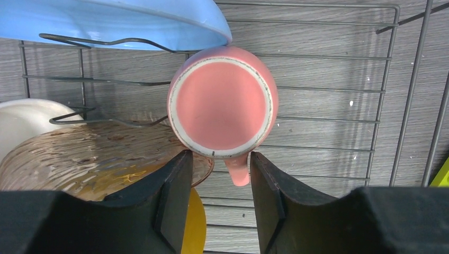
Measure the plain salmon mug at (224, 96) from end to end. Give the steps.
True size ~ 6.4 cm
Edges: (200, 154), (245, 50)
Apparent size = sqrt((245 - 200)**2 + (154 - 50)**2) = 113 px
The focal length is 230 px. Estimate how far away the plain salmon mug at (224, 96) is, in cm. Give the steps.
Distance from the camera = focal length * true size / apparent size = 230 * 6.4 / 113 = 13.0 cm
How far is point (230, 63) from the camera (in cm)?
12.1
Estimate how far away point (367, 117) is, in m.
0.25
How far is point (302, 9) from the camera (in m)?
0.23
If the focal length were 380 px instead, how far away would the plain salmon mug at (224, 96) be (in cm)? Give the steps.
Distance from the camera = focal length * true size / apparent size = 380 * 6.4 / 113 = 21.5 cm
